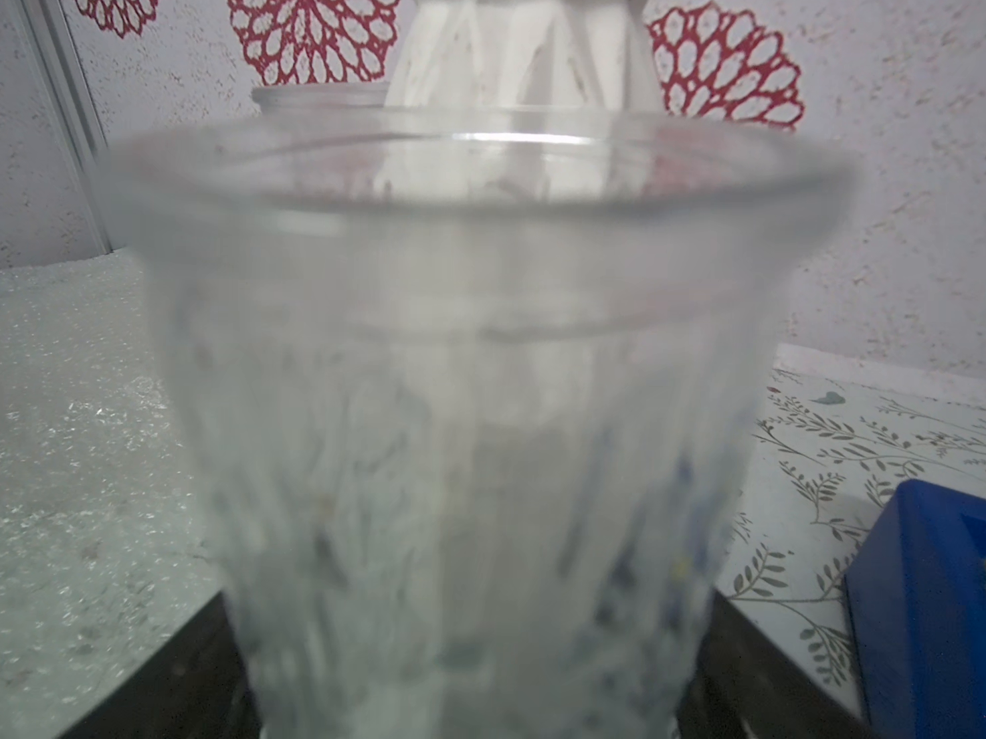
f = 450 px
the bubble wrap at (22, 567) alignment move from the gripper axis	Left 225 mm, down 111 mm.
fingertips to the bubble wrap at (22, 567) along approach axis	86 mm.
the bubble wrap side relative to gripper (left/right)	Left.
